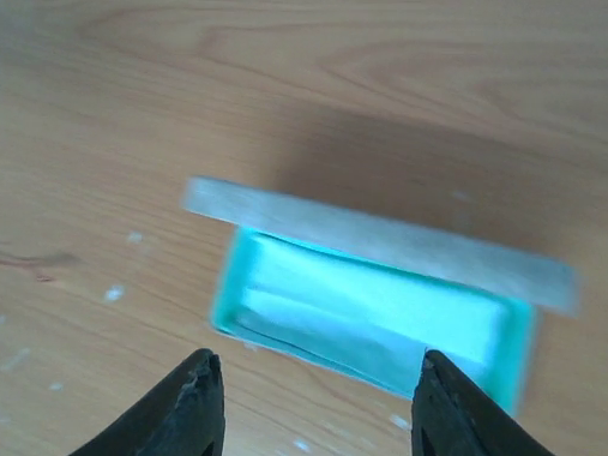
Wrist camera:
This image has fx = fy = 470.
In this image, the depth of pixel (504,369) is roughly 229 millimetres.
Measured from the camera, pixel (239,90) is 305 millimetres away.
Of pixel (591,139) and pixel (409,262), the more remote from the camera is pixel (591,139).
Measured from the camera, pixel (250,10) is 313 millimetres away.
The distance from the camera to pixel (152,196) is 311 millimetres.
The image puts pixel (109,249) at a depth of 314 millimetres.
